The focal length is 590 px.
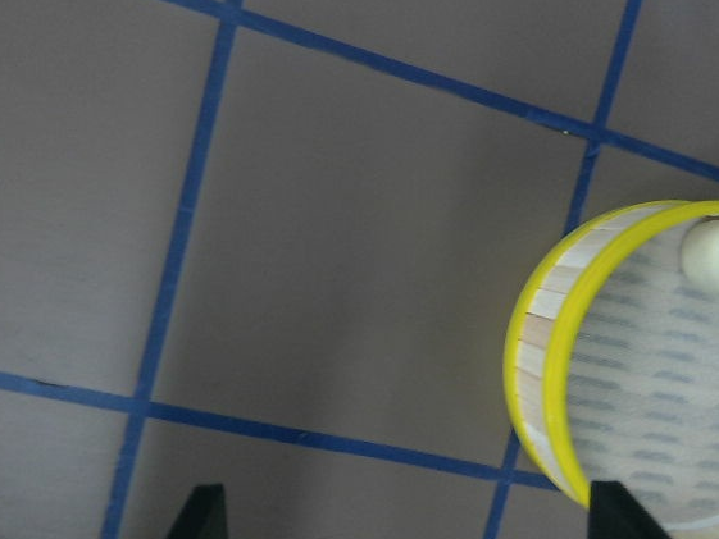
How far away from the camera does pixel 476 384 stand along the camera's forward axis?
389 millimetres

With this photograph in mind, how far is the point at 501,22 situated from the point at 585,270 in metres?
0.166

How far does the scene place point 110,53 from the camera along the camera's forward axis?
1.104 feet

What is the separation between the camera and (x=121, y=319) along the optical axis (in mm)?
347

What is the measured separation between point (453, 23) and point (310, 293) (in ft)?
0.623

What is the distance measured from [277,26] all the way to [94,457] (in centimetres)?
27.8

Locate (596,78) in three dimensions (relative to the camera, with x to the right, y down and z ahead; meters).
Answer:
(0.156, -0.125, 0.391)

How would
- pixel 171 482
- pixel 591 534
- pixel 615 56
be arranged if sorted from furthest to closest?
pixel 615 56, pixel 171 482, pixel 591 534

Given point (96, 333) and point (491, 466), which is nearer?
point (96, 333)

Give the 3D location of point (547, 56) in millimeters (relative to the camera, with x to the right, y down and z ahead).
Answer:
(121, -137, 384)

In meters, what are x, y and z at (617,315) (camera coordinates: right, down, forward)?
(0.163, 0.029, 0.375)

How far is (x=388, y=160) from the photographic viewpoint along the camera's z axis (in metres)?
0.369

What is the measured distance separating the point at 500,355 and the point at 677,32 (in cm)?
24.8

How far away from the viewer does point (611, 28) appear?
0.391 m

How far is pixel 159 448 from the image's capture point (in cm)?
35.5

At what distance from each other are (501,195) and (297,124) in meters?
0.137

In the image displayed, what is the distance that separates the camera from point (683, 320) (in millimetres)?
383

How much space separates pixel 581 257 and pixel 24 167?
0.325 m

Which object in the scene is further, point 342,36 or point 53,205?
point 342,36

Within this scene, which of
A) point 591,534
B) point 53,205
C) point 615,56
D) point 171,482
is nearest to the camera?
point 591,534

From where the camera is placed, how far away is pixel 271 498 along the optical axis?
369 millimetres

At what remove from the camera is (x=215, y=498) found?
136mm

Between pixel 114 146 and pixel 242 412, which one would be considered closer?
pixel 114 146
